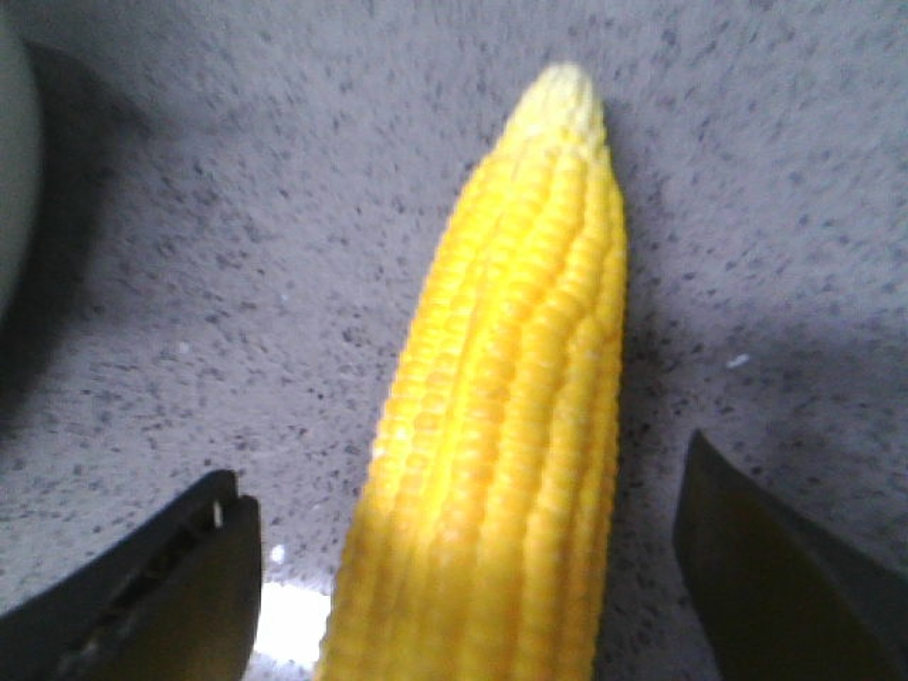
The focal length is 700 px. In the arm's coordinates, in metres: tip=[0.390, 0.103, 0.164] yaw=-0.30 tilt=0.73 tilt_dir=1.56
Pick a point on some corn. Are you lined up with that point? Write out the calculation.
Corn: at (511, 399)
Spot straight below the gripper: (478, 518)
Error right in the picture ~ 0.007 m
Error up in the picture ~ 0.022 m
Picture right, in the arm's axes = (cos(yaw), sin(yaw)) = (cos(-0.30), sin(-0.30)) = (0.955, -0.296)
Picture up, in the arm's axes = (-sin(yaw), cos(yaw)) = (0.296, 0.955)
Move = error right * picture right + error up * picture up = 0.007 * (0.955, -0.296) + 0.022 * (0.296, 0.955) = (0.013, 0.019) m
New position = tip + move = (0.390, 0.103) + (0.013, 0.019) = (0.403, 0.122) m
Length of the move = sqrt(0.013**2 + 0.019**2) = 0.023 m
Lined up (within 0.02 m)? 0.023 >= 0.02, so no
